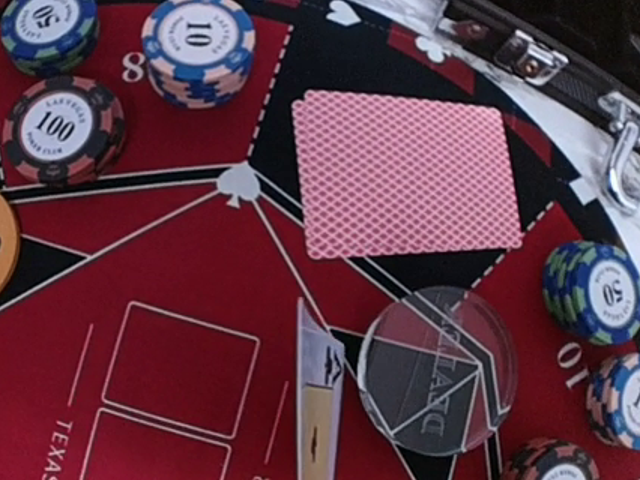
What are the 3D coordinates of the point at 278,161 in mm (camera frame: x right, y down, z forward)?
(-15, -29, 189)

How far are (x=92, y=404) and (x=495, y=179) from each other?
176 millimetres

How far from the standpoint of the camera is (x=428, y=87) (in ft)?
0.70

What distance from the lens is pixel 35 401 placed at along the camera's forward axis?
0.488 feet

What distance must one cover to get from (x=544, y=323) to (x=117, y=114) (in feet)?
0.59

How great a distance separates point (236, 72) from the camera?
173 mm

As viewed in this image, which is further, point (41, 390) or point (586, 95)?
point (586, 95)

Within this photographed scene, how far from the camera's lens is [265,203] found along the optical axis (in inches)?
7.25

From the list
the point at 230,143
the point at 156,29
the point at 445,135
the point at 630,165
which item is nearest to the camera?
the point at 156,29

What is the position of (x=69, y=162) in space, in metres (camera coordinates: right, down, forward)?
(-0.082, -0.026, 0.155)

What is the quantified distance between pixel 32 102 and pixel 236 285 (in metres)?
0.10

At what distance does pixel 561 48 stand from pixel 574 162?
0.05 meters

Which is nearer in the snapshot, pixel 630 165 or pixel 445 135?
pixel 445 135

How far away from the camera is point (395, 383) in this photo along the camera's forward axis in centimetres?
17.3

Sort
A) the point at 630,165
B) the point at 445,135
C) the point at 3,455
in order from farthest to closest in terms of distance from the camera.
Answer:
the point at 630,165
the point at 445,135
the point at 3,455

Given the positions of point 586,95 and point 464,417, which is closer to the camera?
point 464,417

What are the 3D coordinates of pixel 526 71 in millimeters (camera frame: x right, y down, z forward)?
(92, -74, 210)

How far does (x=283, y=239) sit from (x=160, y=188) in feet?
0.16

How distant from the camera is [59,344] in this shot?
0.16m

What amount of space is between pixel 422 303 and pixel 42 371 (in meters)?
0.13

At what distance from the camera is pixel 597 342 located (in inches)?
7.15

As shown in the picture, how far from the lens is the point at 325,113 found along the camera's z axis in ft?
0.65

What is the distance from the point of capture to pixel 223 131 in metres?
0.19
